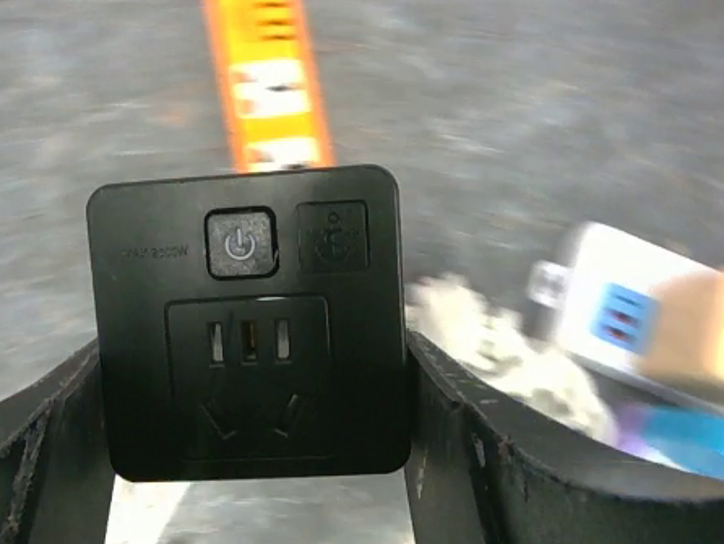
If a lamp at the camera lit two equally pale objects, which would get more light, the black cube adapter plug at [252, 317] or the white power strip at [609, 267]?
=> The black cube adapter plug
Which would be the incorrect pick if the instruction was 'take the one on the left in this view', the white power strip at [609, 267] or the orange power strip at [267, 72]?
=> The white power strip
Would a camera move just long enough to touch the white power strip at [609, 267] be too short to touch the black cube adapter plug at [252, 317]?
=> No
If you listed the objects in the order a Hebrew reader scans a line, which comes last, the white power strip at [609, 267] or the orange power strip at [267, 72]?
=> The orange power strip
